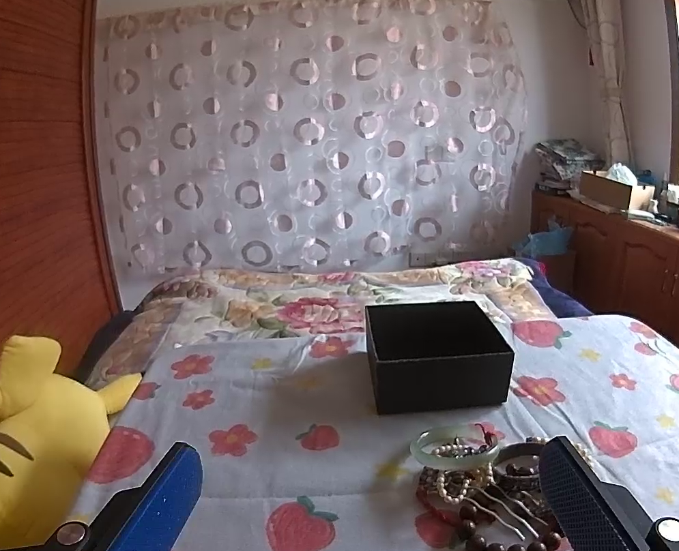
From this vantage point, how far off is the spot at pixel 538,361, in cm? approx. 43.4 cm
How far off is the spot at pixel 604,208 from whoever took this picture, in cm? approx. 167.7 cm
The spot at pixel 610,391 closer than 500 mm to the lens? yes
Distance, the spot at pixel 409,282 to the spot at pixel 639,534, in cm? approx. 144.1 cm
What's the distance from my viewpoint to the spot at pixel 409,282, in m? approx. 1.482 m
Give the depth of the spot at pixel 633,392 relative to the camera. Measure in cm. approx. 35.7 cm
